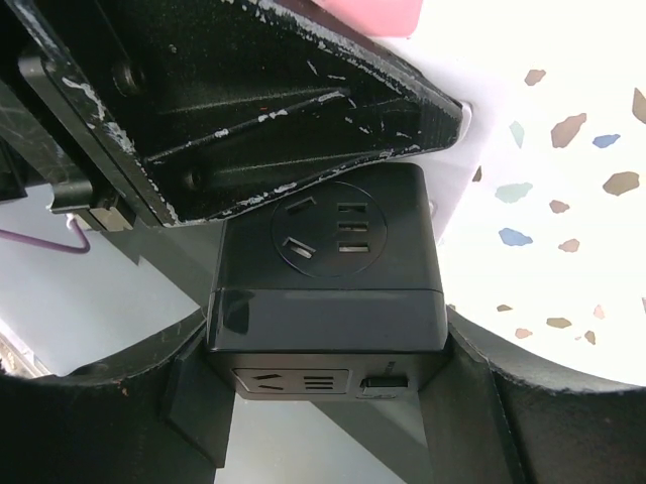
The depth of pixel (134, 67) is 0.08 metres.
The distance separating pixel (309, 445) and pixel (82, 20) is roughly 0.41 metres.
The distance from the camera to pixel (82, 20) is 0.07 metres.
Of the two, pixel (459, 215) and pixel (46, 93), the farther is pixel (459, 215).
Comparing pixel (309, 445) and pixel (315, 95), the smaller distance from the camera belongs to pixel (315, 95).
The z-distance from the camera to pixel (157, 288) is 0.44 metres.
